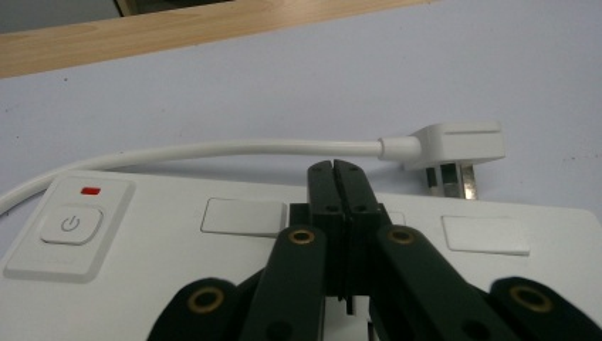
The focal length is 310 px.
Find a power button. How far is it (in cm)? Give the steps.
Pixel: (71, 223)
Edges: (43, 225), (98, 225)
Apparent size = 98 - 43 = 55 px
True size ~ 1.9 cm
Depth = focal length * true size / apparent size = 310 * 1.9 / 55 = 10.7 cm
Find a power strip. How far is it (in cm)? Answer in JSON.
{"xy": [128, 235], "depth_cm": 10.6}
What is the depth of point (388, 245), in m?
0.069
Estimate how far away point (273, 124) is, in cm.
17.4
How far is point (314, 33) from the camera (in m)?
0.229
